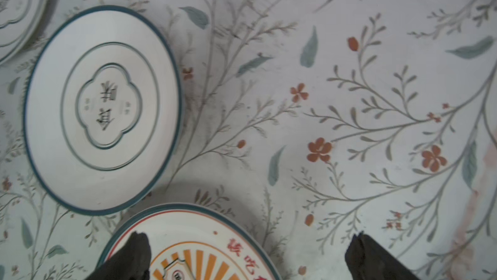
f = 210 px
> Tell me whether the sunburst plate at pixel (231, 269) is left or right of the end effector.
Going by the photo, left.
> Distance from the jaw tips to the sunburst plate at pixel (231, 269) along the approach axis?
About 0.042 m.
